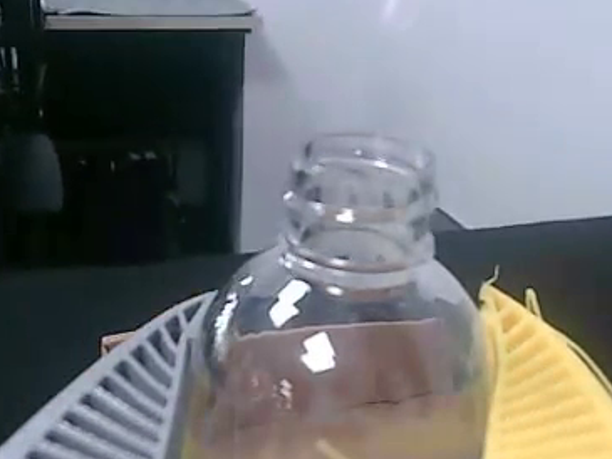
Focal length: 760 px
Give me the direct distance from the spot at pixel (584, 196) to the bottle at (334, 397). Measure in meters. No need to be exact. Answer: 1.11
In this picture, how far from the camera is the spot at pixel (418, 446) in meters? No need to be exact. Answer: 0.10
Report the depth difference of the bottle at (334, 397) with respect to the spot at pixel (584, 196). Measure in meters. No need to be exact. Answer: -1.02
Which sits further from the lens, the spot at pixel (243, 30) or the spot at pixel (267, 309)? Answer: spot at pixel (243, 30)
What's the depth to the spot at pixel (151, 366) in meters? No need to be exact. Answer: 0.11
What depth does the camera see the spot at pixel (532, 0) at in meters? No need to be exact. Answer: 1.18
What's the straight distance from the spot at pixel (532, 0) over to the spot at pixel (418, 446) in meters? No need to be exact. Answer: 1.20
